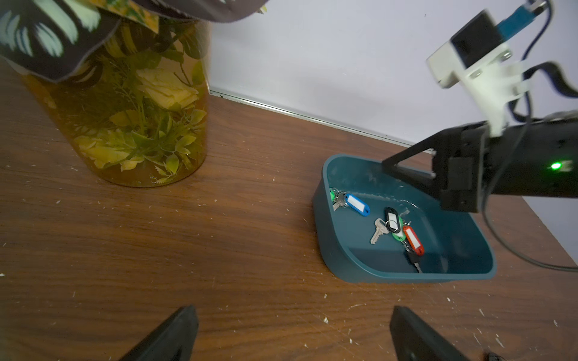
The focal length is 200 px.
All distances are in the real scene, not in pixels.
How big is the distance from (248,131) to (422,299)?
366 millimetres

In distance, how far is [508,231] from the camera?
0.455 m

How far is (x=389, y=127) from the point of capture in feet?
1.683

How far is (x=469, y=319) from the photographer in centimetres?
29.3

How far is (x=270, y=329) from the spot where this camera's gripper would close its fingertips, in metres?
0.139

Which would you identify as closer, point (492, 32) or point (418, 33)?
point (492, 32)

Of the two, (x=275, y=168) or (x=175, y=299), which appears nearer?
(x=175, y=299)

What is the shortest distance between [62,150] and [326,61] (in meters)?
0.419

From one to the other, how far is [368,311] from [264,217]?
170 mm

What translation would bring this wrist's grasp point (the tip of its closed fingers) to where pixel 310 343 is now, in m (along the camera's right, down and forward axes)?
(0.022, 0.095, 0.117)

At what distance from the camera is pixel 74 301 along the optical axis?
17.5cm

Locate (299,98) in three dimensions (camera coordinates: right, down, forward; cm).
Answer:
(2.2, -19.7, 44.4)

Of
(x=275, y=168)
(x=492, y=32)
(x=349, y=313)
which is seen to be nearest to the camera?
(x=492, y=32)

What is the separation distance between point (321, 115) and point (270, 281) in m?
0.374

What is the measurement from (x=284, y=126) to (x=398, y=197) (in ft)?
0.819

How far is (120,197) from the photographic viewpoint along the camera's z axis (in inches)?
9.26

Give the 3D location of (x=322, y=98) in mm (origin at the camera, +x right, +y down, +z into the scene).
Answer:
(74, -198, 446)

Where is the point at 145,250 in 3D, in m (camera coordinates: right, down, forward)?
(-0.151, 0.055, 0.213)

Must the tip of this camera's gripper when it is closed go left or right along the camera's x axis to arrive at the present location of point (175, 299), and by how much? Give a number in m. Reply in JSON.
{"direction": "left", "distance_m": 0.111}

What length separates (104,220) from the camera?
0.712 ft

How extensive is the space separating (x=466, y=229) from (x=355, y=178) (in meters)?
0.186

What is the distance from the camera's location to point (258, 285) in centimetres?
22.8

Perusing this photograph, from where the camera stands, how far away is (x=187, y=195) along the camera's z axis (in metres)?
0.261

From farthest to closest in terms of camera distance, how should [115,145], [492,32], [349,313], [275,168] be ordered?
[275,168]
[349,313]
[115,145]
[492,32]

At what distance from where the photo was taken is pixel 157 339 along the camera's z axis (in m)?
0.073

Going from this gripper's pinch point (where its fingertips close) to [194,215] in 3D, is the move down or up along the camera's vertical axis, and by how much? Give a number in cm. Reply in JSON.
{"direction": "up", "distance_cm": 2.7}

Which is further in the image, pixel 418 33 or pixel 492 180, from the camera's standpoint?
pixel 418 33
